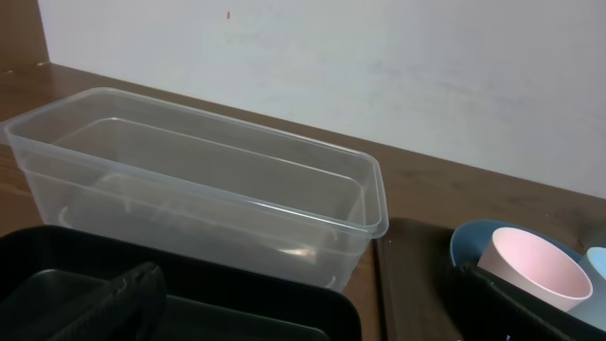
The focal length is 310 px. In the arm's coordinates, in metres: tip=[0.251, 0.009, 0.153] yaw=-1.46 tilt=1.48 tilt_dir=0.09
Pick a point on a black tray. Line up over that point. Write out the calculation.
Black tray: at (230, 303)
Spot straight below the gripper: below the image
Offset right in the image ≈ -0.025 m
Offset up in the image ≈ 0.095 m
Image right, in the arm's axes = (cos(yaw), sin(yaw)) = (cos(-1.46), sin(-1.46)) = (0.111, -0.994)
Image up, in the arm's axes = (-sin(yaw), cos(yaw)) = (0.994, 0.111)
Move = offset right × image right + offset up × image up = -0.025 × (0.111, -0.994) + 0.095 × (0.994, 0.111) = (0.092, 0.035) m
New position = tip + move = (0.251, 0.009) + (0.092, 0.035) = (0.343, 0.044) m
Distance to move = √(0.092² + 0.035²) = 0.098 m
Lined up before the move (within 0.02 m)? 0.098 ≥ 0.02, so no
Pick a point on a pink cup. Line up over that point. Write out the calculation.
Pink cup: at (523, 259)
Spot straight below the gripper: below the image
Offset right in the image ≈ 0.227 m
Offset up in the image ≈ 0.135 m
Image right, in the arm's axes = (cos(yaw), sin(yaw)) = (cos(-1.46), sin(-1.46)) = (0.111, -0.994)
Image up, in the arm's axes = (-sin(yaw), cos(yaw)) = (0.994, 0.111)
Move = offset right × image right + offset up × image up = 0.227 × (0.111, -0.994) + 0.135 × (0.994, 0.111) = (0.159, -0.211) m
New position = tip + move = (0.251, 0.009) + (0.159, -0.211) = (0.410, -0.202) m
Distance to move = √(0.159² + (-0.211)²) = 0.264 m
Lined up before the move (within 0.02 m)? 0.264 ≥ 0.02, so no
